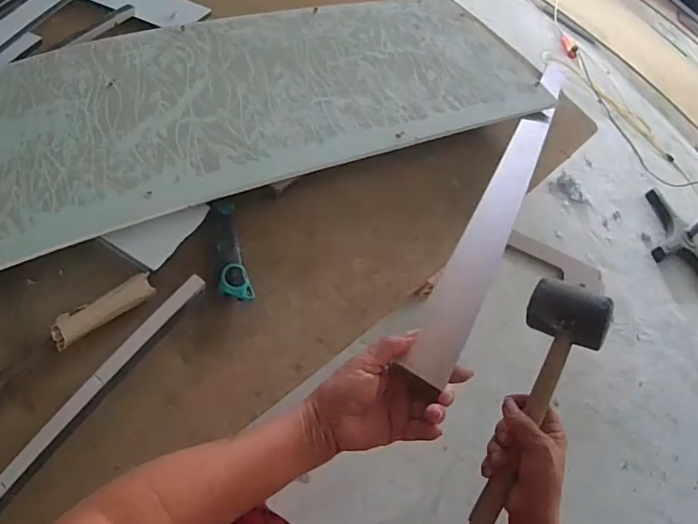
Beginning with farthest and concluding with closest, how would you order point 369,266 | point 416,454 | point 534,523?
1. point 416,454
2. point 369,266
3. point 534,523

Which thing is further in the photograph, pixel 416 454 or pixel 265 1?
pixel 416 454

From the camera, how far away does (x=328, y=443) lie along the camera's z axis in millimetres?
402

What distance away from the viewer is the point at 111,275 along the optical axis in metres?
0.531

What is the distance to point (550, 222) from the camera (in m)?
1.637

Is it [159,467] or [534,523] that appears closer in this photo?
[159,467]

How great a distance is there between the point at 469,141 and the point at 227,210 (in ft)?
1.337

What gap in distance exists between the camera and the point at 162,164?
0.579m

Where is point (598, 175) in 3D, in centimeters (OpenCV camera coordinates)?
(103.1, -35.7, 191.6)

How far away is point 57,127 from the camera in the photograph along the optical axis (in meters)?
0.567

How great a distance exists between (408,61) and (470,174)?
0.221 metres

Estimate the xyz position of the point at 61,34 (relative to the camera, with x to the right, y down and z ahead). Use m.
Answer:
(-0.475, -0.382, 0.696)

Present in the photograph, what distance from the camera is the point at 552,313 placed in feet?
1.576

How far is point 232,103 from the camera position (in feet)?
2.179

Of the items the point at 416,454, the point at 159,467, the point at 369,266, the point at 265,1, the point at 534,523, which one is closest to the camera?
the point at 159,467

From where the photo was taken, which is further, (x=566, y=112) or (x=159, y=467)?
(x=566, y=112)

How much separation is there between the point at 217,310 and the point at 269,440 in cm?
21.4

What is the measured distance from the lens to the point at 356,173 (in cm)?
69.5

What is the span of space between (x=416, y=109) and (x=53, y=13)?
66.3 centimetres

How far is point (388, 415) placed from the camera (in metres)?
0.429

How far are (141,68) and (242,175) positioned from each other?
0.253 metres

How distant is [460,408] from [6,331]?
103.7cm

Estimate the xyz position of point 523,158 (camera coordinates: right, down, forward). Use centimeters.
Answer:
(25.4, -15.0, 70.4)
